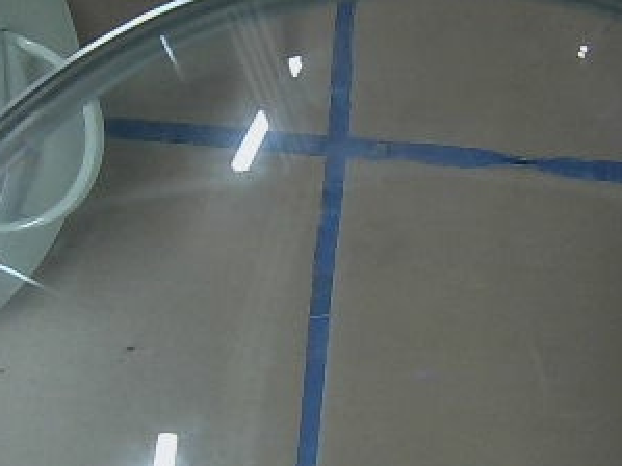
pixel (x=500, y=394) to pixel (x=616, y=433) dist (mm) = 62
camera depth of pixel (x=616, y=433) (mm) = 473
lens-to-pixel (x=127, y=294) distance (mm) = 483
pixel (x=539, y=42) camera depth (mm) = 460
distance from pixel (x=477, y=84) to pixel (x=127, y=294) (mm) = 200
